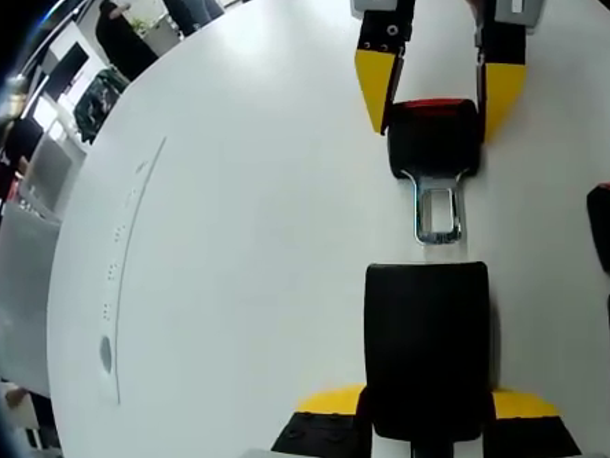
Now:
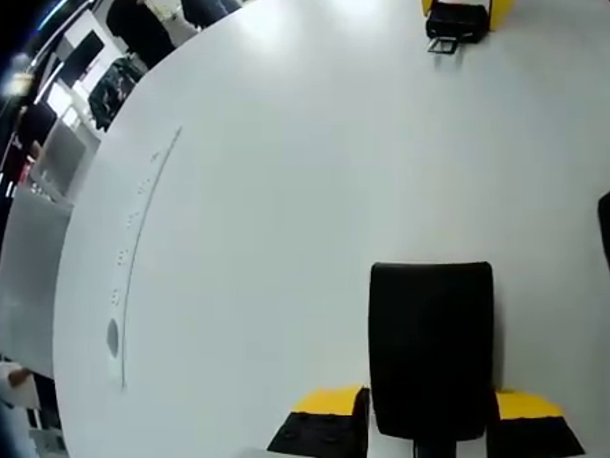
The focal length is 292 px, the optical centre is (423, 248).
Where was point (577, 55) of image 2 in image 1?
[560, 51]
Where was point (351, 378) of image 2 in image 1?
[350, 379]
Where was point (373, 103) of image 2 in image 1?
[357, 107]
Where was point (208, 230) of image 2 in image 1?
[197, 242]
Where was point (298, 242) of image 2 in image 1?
[288, 251]
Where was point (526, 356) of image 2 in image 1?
[522, 354]
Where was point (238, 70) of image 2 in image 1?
[221, 79]
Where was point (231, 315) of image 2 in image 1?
[225, 327]
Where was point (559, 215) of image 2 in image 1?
[548, 211]
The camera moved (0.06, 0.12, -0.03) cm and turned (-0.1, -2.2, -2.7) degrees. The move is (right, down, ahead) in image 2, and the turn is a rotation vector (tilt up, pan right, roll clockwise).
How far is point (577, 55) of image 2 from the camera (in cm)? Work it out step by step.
In image 1: (560, 51)
Lens distortion: too large to triangulate
Depth ≈ 19.2 cm
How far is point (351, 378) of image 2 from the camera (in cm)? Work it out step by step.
In image 1: (350, 379)
Lens distortion: too large to triangulate
Depth ≈ 13.4 cm
